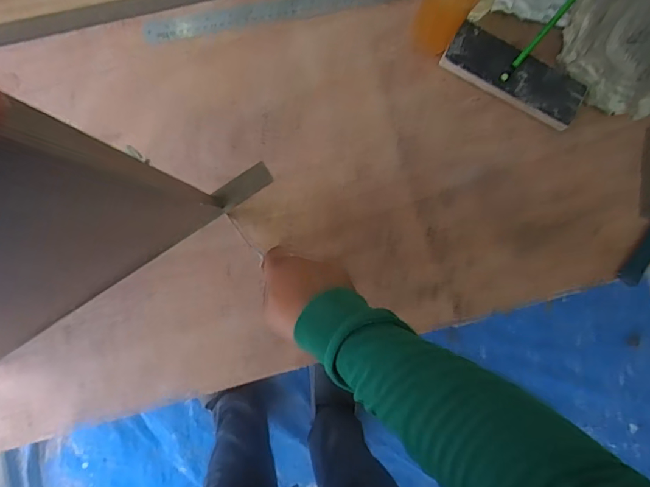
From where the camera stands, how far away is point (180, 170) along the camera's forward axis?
569mm

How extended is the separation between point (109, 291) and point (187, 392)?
0.505 ft

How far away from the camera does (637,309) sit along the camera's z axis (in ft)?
4.258

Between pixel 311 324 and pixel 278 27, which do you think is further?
pixel 278 27

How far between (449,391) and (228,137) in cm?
38.7

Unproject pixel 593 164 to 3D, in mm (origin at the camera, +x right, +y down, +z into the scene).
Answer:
(339, -100, 591)

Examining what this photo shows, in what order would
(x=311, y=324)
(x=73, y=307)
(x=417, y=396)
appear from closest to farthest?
(x=417, y=396) < (x=311, y=324) < (x=73, y=307)

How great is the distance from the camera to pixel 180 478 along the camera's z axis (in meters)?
1.182

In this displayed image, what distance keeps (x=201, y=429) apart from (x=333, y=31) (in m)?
1.019

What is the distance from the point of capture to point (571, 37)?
57.6cm

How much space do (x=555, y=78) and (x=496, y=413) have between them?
1.491 ft

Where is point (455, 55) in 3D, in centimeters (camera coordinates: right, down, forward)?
(16.0, -23.0, 57.2)

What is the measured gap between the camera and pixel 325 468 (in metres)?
1.006

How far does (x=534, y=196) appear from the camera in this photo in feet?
1.919

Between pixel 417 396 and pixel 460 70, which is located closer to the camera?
pixel 417 396

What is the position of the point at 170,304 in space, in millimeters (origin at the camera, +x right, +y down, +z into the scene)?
(-185, 72, 558)

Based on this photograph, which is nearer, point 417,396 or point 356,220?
point 417,396

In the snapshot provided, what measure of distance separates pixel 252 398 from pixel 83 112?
2.510 feet

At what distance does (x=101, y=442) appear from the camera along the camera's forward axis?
1.175 meters

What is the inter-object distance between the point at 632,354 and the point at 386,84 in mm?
1167

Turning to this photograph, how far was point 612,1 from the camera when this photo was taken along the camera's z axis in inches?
22.55

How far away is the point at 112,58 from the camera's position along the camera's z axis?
1.860ft

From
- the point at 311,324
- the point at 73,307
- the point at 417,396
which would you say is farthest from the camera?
the point at 73,307
